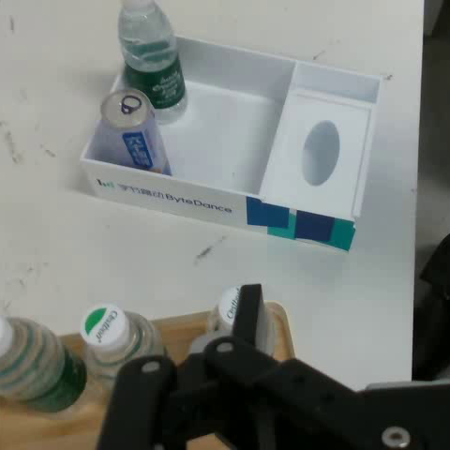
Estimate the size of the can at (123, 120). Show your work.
Real size ≈ 8.3 cm
Opposite edges: (115, 92), (137, 168)
Size in the image = √((137 − 115)² + (168 − 92)²) = 79 px
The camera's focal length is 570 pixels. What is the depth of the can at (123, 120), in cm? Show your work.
Distance = focal length × real size / size in the image = 570 × 8.3 / 79 = 59.9 cm
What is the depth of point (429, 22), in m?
1.761
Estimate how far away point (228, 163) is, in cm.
69.1
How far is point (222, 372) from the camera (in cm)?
12.4
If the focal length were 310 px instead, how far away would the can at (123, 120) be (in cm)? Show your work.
Distance = focal length × real size / size in the image = 310 × 8.3 / 79 = 32.6 cm
